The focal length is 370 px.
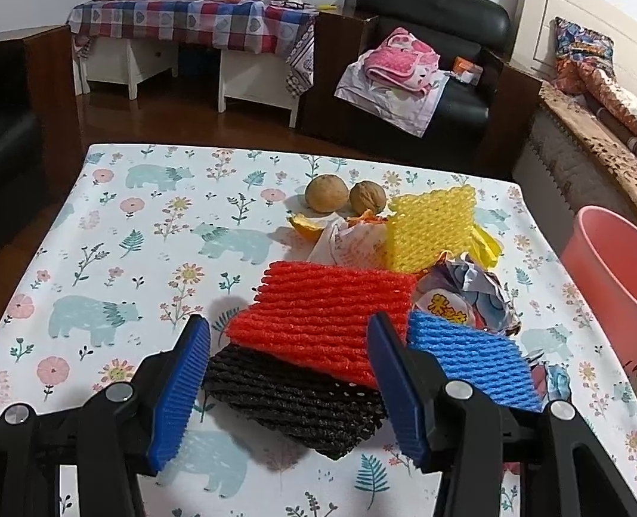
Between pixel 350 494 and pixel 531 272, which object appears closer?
pixel 350 494

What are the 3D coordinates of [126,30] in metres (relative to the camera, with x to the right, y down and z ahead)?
(-0.893, -1.062, 1.309)

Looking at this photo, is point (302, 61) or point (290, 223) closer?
point (290, 223)

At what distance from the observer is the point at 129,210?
28.8 cm

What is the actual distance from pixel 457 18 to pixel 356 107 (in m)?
0.784

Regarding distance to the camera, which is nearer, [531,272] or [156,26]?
[531,272]

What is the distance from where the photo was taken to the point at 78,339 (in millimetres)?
194

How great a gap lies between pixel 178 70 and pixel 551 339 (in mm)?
2233

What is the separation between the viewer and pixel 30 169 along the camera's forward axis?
2.484 ft

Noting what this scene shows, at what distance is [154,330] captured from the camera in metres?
0.216

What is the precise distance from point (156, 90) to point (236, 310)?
75.71 inches

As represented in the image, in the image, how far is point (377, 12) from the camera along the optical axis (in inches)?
58.74

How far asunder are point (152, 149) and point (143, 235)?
4.91 inches

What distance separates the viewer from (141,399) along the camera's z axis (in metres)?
0.074

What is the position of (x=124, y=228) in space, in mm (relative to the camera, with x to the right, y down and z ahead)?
(-159, -23, 273)

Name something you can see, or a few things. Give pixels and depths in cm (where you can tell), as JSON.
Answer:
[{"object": "red foam net", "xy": [324, 319]}, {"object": "table", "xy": [103, 278], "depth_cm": 23.3}]

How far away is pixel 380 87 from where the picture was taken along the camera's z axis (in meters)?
1.235

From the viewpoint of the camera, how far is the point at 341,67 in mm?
1269
